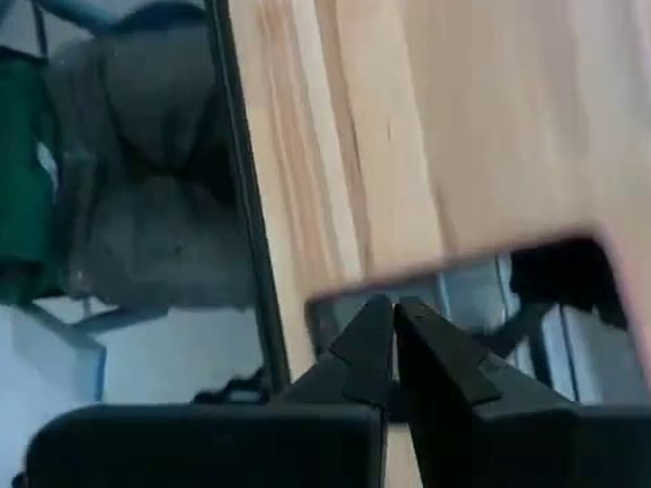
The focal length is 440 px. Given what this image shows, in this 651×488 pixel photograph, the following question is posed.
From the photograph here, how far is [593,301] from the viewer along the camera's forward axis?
170 millimetres

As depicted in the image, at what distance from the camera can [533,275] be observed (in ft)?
0.601

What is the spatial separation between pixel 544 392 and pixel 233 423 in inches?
1.80

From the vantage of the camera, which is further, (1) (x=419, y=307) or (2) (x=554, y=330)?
(2) (x=554, y=330)

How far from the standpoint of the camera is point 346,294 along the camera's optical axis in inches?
9.80

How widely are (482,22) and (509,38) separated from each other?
0.015 meters

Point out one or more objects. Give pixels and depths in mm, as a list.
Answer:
- black phone (541,319): 183 mm

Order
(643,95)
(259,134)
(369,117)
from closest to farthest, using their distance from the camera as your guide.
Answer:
(643,95)
(369,117)
(259,134)

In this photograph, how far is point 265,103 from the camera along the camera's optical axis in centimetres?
27.4

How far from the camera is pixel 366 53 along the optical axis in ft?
0.738

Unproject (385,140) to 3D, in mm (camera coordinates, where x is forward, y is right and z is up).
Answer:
(223, 31, 53)

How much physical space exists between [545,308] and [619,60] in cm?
10.1

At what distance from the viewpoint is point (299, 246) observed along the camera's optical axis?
267 millimetres

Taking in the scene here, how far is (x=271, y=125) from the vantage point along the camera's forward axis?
0.272 m

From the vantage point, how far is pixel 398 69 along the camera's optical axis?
215mm

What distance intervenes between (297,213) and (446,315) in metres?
0.107

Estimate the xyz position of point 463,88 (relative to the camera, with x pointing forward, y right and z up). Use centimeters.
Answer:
(19.5, 6.3, 7.0)

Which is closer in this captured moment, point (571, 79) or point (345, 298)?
point (571, 79)
